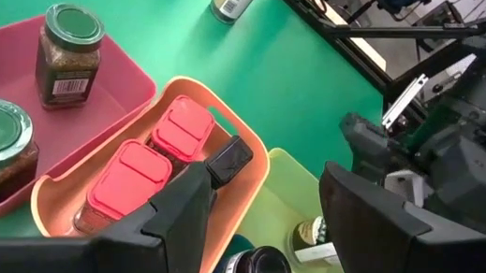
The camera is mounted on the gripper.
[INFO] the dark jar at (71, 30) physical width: 5.3 centimetres
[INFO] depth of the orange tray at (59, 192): 25.4 centimetres
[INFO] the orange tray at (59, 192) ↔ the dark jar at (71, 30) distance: 13.5 centimetres
